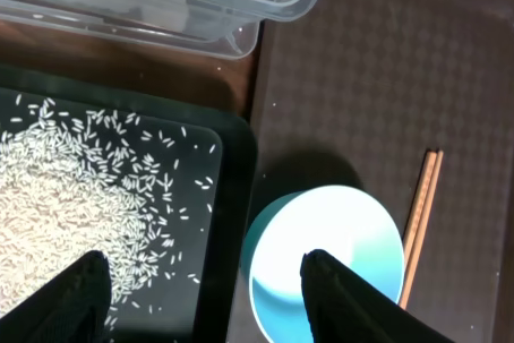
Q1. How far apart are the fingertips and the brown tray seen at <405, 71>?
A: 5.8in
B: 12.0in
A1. B

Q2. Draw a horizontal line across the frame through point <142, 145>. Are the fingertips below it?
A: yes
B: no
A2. A

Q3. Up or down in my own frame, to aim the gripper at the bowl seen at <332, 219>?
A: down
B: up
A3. A

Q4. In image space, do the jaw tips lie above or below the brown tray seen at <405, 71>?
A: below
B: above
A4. A

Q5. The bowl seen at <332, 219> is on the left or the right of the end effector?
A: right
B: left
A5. A

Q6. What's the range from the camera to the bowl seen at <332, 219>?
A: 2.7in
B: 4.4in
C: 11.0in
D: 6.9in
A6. C

